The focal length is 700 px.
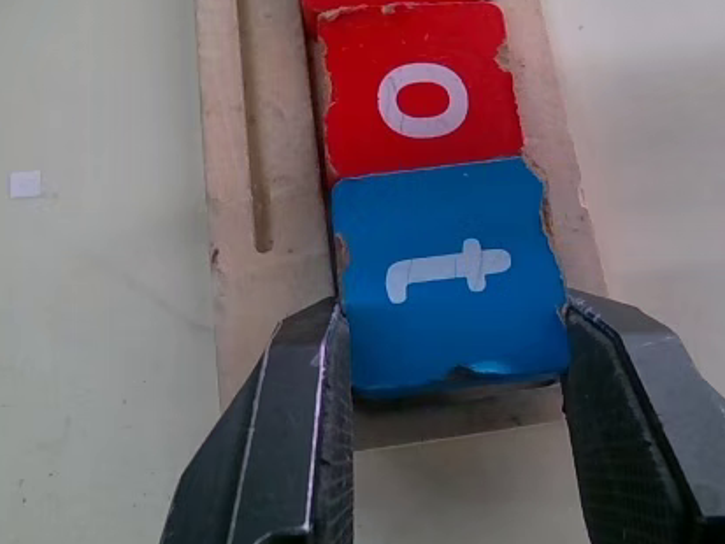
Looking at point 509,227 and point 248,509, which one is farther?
point 509,227

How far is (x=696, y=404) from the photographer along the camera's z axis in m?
0.066

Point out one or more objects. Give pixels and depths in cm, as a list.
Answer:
- tray [227, 57]: 11.5 cm

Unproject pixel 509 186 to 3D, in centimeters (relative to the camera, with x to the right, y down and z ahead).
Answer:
(2.1, -1.2, 9.9)

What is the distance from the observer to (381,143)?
0.102 m

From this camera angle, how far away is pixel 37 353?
111 millimetres

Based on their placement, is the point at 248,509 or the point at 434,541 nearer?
the point at 248,509

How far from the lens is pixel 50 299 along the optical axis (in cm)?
11.3

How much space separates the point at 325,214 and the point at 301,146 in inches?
0.48

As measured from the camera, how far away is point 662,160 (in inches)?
4.58

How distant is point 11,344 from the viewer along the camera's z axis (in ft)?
0.366

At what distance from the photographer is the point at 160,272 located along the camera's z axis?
113 mm

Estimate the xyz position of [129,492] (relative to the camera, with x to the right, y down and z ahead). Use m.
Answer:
(-0.035, 0.033, 0.104)

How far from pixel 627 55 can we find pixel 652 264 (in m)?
0.039

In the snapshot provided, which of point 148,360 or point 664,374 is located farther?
point 148,360

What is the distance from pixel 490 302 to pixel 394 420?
22 mm

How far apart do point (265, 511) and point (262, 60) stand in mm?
79

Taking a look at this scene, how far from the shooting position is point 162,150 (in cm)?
11.9
